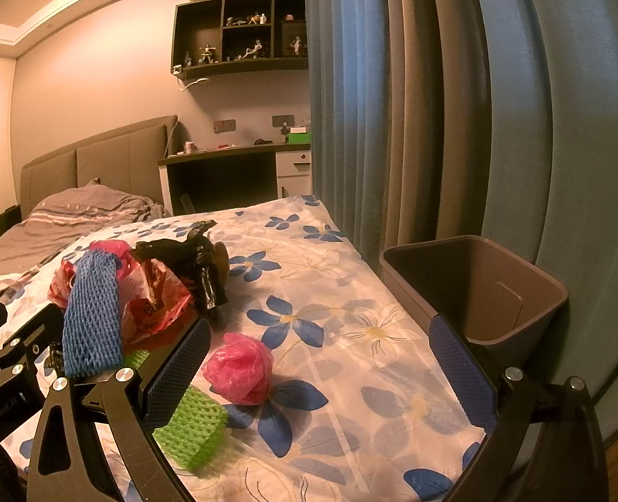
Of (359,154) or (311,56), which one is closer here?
(359,154)

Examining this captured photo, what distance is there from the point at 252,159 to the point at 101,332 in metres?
1.516

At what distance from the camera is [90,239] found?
609 millimetres

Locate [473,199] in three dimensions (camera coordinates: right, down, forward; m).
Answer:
(0.306, -0.095, 0.424)

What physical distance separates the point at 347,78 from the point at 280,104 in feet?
4.184

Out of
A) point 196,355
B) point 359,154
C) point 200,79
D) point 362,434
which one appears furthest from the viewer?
point 200,79

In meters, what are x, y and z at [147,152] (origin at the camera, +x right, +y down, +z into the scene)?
(-1.140, -0.679, 1.541)

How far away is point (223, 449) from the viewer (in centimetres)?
15.8

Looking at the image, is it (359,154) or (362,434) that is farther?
(359,154)

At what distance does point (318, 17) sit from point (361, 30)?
2.257 feet

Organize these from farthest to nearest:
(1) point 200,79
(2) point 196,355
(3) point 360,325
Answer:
(1) point 200,79 > (3) point 360,325 > (2) point 196,355

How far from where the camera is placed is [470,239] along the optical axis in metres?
0.421

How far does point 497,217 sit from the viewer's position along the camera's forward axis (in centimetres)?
38.3

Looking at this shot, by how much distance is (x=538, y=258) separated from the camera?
30.2 centimetres

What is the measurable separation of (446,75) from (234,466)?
59.8 cm

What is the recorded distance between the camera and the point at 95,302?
208 mm

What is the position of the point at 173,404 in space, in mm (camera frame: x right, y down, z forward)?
(-46, 51, 70)

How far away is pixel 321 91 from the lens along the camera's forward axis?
110.6 cm

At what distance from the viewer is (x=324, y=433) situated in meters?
0.176

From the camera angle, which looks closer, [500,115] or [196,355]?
[196,355]

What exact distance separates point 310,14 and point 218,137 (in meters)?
1.140

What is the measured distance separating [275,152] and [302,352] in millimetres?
1383

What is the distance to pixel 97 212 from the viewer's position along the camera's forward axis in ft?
4.295
